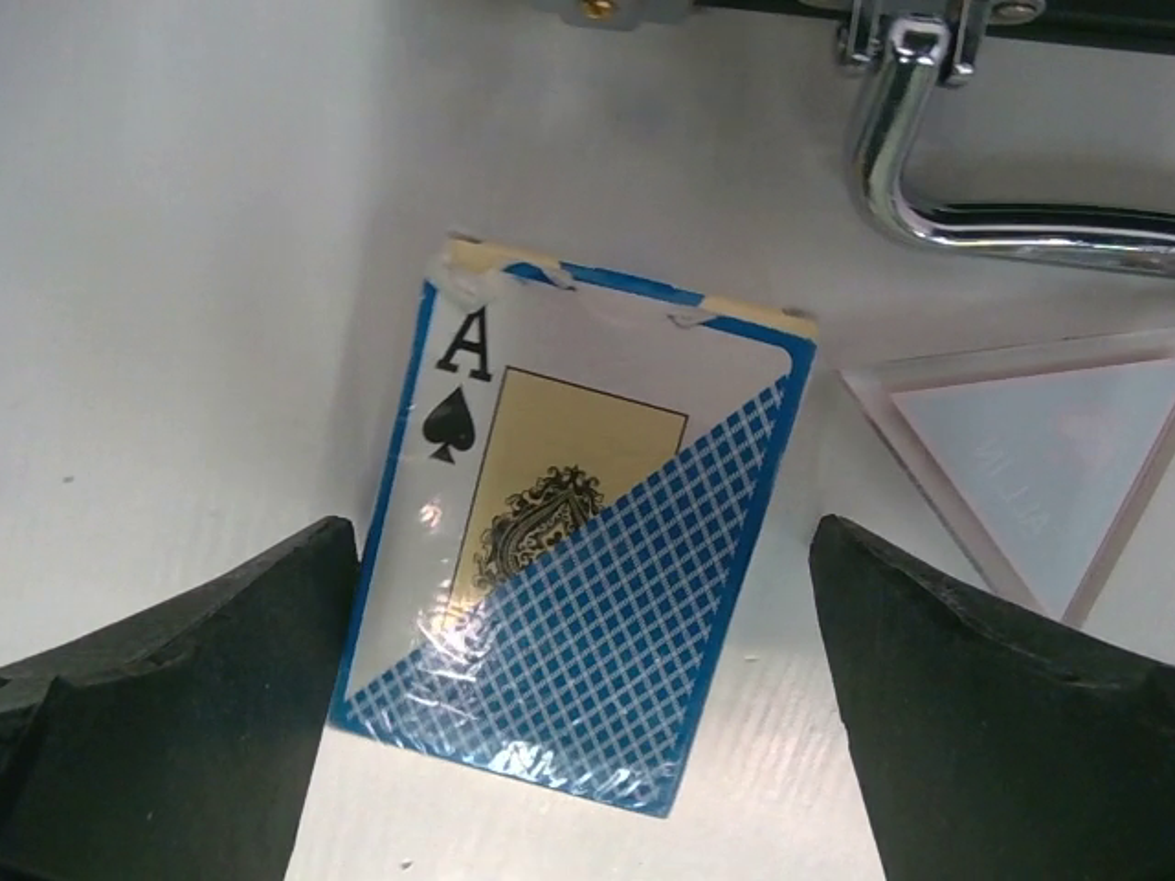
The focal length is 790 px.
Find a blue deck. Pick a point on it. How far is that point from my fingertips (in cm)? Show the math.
Where the fingertips would meet: pixel (585, 531), depth ≈ 14.9 cm
Blue deck: pixel (599, 643), depth ≈ 15.2 cm
Forward = object depth − fingertip depth = 15.2 − 14.9 = 0.3 cm
Right of the fingertips ≈ 0.3 cm
Down from the fingertips ≈ 2.2 cm
Straight-line distance = √(forward² + right² + down²) = √(0.3² + 0.3² + 2.2²) = 2.2 cm
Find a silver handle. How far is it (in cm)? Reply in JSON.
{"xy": [1076, 230], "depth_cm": 13.9}
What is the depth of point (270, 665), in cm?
10.7
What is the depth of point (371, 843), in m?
0.170
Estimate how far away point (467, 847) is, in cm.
16.9
